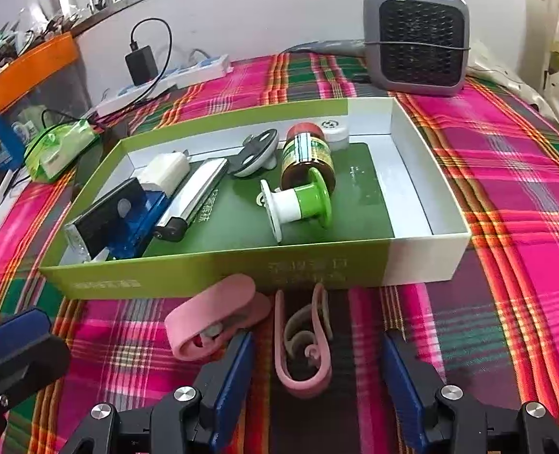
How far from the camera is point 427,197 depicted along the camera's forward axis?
0.507 ft

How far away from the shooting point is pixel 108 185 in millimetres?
221

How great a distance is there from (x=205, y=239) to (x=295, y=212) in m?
0.060

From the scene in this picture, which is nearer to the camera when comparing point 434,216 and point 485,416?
point 485,416

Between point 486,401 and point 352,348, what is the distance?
66 mm

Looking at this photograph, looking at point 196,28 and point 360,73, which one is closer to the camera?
point 360,73

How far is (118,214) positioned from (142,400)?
11.7cm

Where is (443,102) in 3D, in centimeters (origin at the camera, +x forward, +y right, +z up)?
(27.4, 17.5, 14.5)

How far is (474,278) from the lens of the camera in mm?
127

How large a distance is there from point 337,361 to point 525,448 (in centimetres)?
8.5

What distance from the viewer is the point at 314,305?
12.8cm

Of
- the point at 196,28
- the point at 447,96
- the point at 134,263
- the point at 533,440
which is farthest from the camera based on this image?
the point at 196,28

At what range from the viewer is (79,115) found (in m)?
0.545

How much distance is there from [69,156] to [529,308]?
1.512 feet

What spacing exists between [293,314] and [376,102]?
6.71 inches

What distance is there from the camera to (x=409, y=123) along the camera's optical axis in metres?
0.174

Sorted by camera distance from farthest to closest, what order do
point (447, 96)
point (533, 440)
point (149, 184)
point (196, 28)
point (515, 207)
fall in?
point (196, 28) > point (447, 96) > point (149, 184) > point (515, 207) > point (533, 440)

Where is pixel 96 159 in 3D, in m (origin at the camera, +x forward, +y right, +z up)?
(0.290, -0.212, 0.082)

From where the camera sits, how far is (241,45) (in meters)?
0.500

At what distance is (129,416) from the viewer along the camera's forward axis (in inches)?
2.66

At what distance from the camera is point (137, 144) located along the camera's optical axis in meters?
0.242

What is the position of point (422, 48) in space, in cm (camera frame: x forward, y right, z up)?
(24.5, 14.1, 19.4)

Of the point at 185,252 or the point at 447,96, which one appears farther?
the point at 447,96
